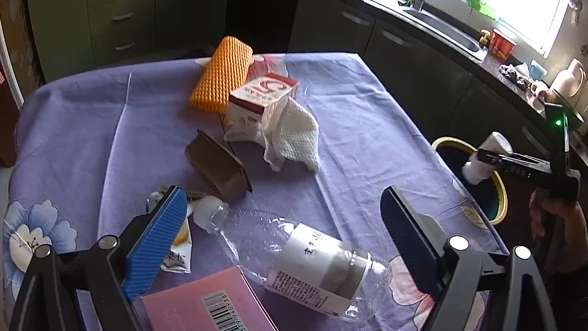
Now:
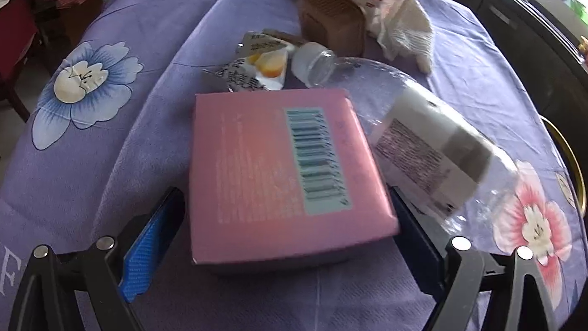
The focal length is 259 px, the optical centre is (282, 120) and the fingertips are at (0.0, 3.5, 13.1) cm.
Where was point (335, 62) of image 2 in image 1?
[229, 213]
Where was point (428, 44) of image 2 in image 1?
[312, 145]
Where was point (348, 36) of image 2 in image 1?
[234, 185]
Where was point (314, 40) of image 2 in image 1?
[208, 189]
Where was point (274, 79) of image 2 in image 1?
[184, 243]
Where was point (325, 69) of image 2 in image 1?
[222, 217]
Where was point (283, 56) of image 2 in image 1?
[185, 223]
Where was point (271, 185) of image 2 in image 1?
out of view
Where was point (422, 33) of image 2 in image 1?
[305, 134]
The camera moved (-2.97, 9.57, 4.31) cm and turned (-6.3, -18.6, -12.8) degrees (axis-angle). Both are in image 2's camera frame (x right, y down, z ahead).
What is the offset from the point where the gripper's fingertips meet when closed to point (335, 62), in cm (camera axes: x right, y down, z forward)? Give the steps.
Match in image 1: (229, 213)
Lens distortion: small
With the camera's turn undone = (229, 213) rotated by (6.3, 18.6, 12.8) degrees = (298, 176)
Parallax in y = 176 - 62 = 114 px
Pixels from centre = 176 - 120 = 56 px
Depth = (focal length · move down - pixels from centre · move ahead) / parallax = (259 · 9.57 - 56 · 4.31) / 114 = (2478.63 - 241.36) / 114 = 2237.27 / 114 = 19.6 cm
Right of the camera = (x - centre x) · depth / focal length = (335 - 282) · 19.6 / 259 = 4.0 cm
Down from the camera = (y - centre y) · depth / focal length = (62 - 120) · 19.6 / 259 = -4.4 cm
Offset = (right, down, depth) - fingertips = (4.0, -4.4, 19.6) - (0.0, 3.5, 13.1) = (4.0, -7.9, 6.5) cm
Between the fingers? no
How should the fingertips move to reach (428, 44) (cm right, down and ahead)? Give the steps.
Match in image 1: (312, 145)
Lens distortion: too large to triangulate
Depth by eye ≈ 23.5 cm
Right of the camera ≈ 15.5 cm
Down from the camera ≈ -8.1 cm
Offset = (right, down, depth) - fingertips = (15.5, -8.1, 23.5) - (0.0, 3.5, 13.1) = (15.5, -11.6, 10.4) cm
Between the fingers? no
